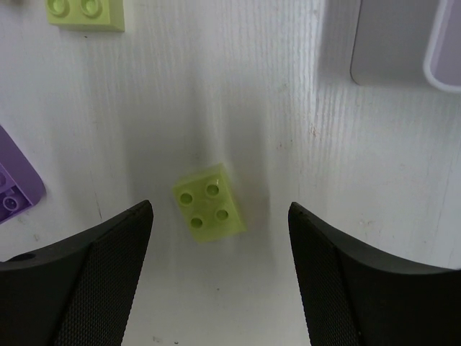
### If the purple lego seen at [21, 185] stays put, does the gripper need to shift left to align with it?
yes

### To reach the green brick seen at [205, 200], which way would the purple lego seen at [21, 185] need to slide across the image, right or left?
right

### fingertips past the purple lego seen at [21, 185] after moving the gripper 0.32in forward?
no

